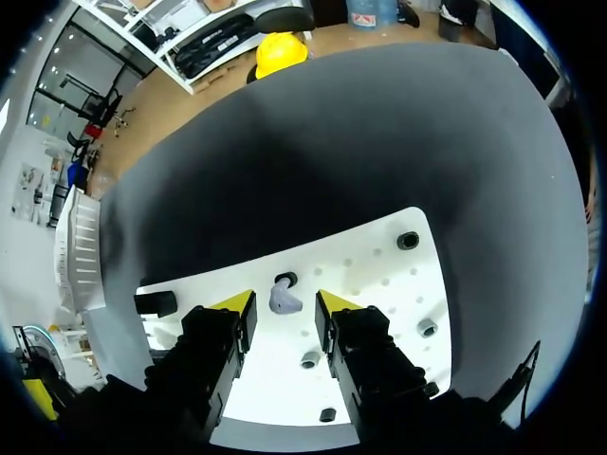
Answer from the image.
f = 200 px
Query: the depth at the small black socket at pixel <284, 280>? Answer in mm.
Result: approx. 122 millimeters
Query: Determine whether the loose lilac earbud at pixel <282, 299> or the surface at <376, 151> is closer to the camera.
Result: the loose lilac earbud at pixel <282, 299>
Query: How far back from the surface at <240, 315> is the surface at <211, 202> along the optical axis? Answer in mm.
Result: approx. 91 millimeters
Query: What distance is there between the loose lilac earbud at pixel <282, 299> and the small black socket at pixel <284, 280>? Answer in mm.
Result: approx. 20 millimeters
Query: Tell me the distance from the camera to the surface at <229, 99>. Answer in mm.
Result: approx. 194 millimeters
